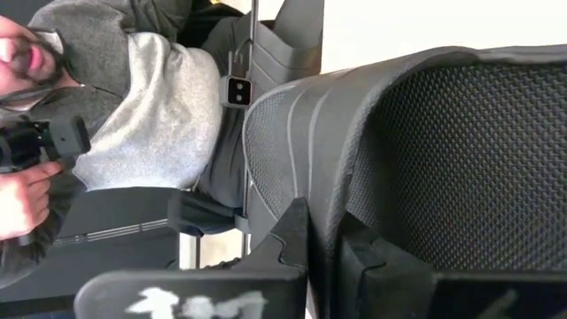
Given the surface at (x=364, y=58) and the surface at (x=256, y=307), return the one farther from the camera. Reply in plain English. That would be the surface at (x=364, y=58).
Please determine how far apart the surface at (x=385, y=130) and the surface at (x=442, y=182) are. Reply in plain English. About 3.2 cm, straight-line.
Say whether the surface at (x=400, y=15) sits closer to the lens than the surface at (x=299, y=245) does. no
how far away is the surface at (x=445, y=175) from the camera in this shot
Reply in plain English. Maybe 12.1 cm.
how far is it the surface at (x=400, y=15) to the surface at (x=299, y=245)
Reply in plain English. Estimated: 31.3 cm.
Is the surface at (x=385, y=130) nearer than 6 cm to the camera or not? no
